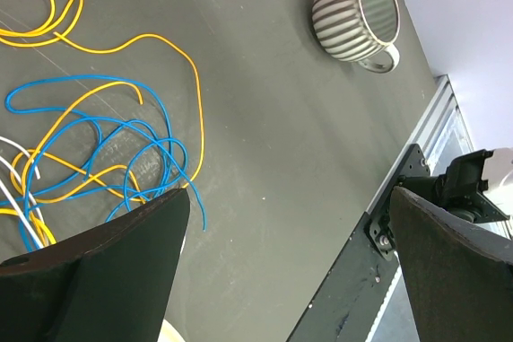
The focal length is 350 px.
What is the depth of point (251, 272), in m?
0.342
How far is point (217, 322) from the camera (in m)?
0.313
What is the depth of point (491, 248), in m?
0.082
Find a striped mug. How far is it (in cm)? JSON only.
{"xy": [356, 9], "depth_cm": 37.4}
